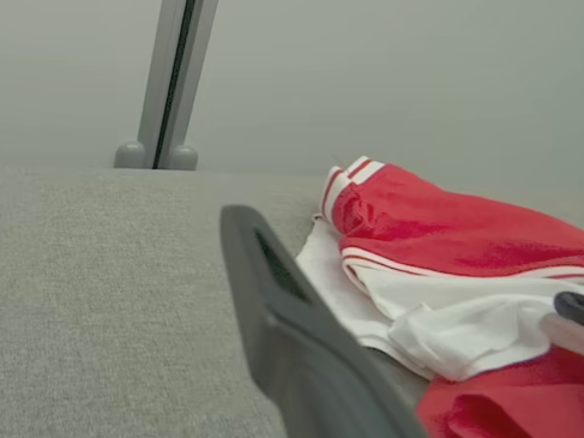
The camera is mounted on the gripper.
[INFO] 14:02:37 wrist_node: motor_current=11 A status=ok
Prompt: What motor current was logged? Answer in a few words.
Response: 11 A

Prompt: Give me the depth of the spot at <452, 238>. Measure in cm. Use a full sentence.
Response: Measured from the camera, the spot at <452, 238> is 35.8 centimeters away.

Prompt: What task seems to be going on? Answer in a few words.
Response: Handling or folding clothing.

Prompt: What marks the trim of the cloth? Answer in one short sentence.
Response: The white trim has thin red stripes.

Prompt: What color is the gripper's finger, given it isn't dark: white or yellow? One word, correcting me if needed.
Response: Dark

